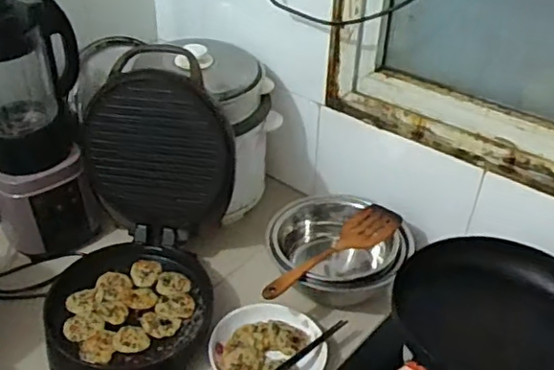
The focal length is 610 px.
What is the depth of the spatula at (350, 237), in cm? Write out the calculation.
Edges: (262, 290), (400, 218)
Real size ≈ 26.8 cm
Size in pixels = √((400 - 262)² + (290 - 218)²) = 156 px
Distance from the camera = focal length × real size / size in pixels = 610 × 26.8 / 156 = 104.8 cm
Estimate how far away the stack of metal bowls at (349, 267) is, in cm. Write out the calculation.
Edges: (266, 242), (416, 242)
Real size ≈ 26.8 cm
Size in pixels = 416 - 266 = 150 px
Distance from the camera = focal length × real size / size in pixels = 610 × 26.8 / 150 = 109.0 cm
